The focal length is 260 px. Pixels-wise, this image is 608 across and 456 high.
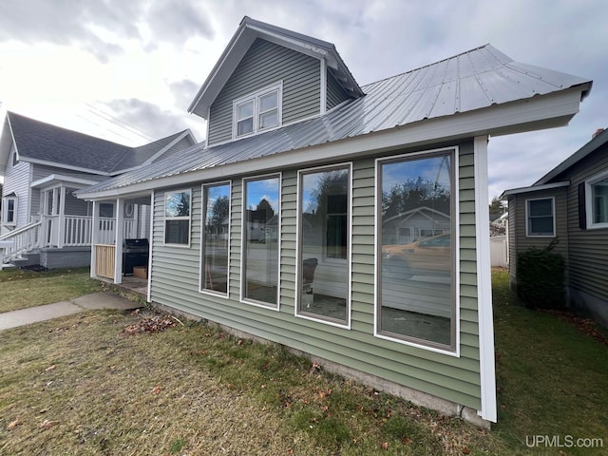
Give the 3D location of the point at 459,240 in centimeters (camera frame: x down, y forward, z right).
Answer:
(13, 271, 160)

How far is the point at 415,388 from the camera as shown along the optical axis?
290cm

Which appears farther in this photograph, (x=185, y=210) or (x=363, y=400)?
(x=185, y=210)

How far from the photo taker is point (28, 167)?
12.6 m

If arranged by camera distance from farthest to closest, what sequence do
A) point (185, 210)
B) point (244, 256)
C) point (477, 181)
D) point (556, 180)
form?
point (556, 180), point (185, 210), point (244, 256), point (477, 181)

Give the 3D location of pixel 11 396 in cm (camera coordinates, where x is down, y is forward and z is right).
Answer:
(192, 301, -333)

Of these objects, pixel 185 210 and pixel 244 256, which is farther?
pixel 185 210

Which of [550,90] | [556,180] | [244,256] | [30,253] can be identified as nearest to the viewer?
[550,90]

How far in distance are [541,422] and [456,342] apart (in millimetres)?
1178

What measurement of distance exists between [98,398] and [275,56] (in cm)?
687

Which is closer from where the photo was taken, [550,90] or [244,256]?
[550,90]

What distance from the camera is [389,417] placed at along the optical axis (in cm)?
275

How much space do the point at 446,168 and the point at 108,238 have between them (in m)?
13.0

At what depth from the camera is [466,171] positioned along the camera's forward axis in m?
2.71

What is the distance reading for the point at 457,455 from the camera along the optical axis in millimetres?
2281

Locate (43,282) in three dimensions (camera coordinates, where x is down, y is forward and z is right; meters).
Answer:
(1.77, 8.56, -8.47)

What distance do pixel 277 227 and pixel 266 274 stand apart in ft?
2.66

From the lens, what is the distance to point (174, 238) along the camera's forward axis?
6023 mm

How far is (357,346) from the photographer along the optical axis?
3307 millimetres

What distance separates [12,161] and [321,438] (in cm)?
2142

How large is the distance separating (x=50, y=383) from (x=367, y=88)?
7930mm

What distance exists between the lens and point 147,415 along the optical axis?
2.74m

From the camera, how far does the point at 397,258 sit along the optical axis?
125 inches
